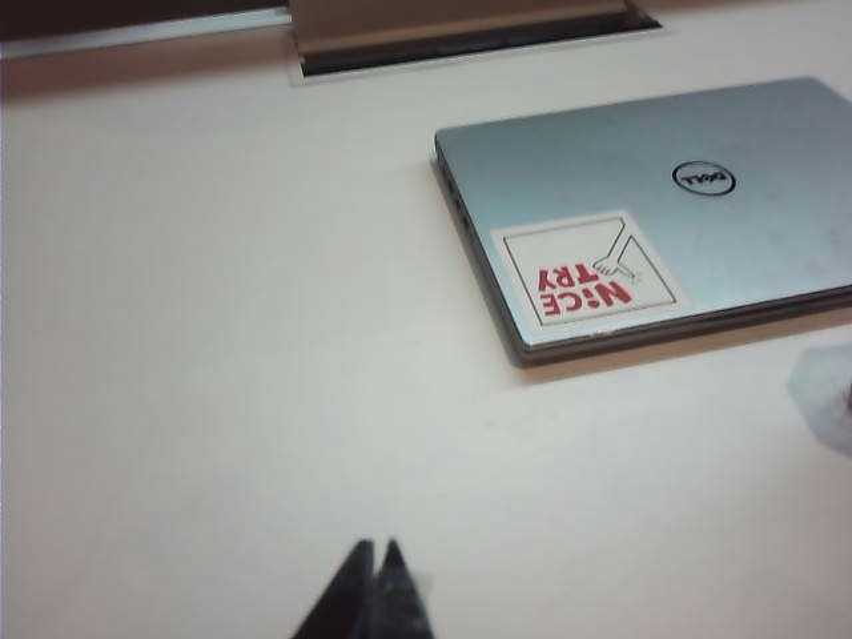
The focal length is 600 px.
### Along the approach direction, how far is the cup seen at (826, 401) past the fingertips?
18.5 cm or so.

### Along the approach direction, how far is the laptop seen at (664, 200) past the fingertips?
31.7 cm or so.

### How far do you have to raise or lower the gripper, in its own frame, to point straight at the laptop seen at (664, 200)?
The up/down offset of the laptop seen at (664, 200) from the tool axis, in the gripper's own frame, is 4.2 cm down.

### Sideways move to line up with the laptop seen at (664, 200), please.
15.3 cm to the right to line up with the laptop seen at (664, 200).

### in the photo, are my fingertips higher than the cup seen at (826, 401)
No.

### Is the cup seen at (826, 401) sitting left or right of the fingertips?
The cup seen at (826, 401)? right.

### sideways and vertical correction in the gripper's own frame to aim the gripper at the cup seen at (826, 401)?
In the gripper's frame, pointing the fingers straight at the cup seen at (826, 401) calls for a shift of 20.3 cm to the right and 10.4 cm down.

